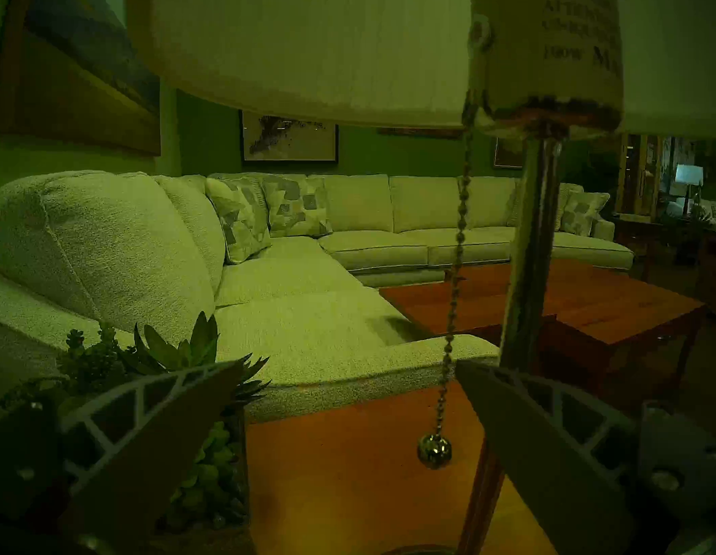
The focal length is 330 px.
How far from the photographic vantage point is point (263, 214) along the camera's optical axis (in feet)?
6.118

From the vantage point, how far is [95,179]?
0.498m

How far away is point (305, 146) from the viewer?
8.562 feet

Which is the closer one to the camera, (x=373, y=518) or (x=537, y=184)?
(x=537, y=184)

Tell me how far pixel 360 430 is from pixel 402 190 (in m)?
2.252

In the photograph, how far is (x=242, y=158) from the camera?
8.165ft

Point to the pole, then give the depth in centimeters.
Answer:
(530, 243), 10.2 centimeters

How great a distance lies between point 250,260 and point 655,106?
158.1 cm

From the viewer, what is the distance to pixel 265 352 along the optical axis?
0.723 m

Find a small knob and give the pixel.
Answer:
(435, 451)

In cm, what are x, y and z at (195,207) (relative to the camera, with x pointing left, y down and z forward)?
(59.4, -25.8, 115.4)

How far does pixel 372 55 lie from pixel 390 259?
185.2 cm

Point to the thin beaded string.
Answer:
(455,266)

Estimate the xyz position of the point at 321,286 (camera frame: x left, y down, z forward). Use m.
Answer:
(0.133, 0.034, 1.221)

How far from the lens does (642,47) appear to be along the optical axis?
120 millimetres

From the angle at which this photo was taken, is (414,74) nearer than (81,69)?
Yes

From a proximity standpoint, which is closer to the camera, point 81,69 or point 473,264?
point 81,69

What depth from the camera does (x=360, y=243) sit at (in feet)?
6.728

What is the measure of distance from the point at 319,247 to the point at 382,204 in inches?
30.79

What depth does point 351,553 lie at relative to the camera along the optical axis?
254 millimetres
